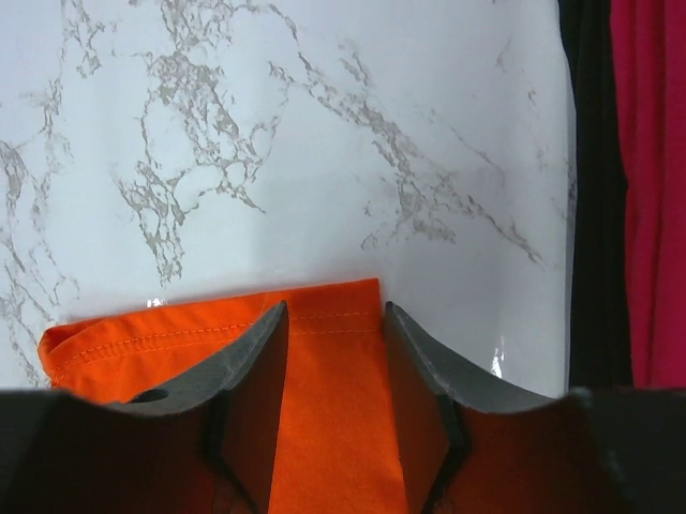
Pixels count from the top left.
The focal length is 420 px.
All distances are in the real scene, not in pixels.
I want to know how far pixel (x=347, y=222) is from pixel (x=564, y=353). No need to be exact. Roughly 87 millimetres
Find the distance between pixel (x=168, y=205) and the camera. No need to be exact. Roughly 174 millimetres
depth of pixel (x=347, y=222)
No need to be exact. Roughly 155 millimetres
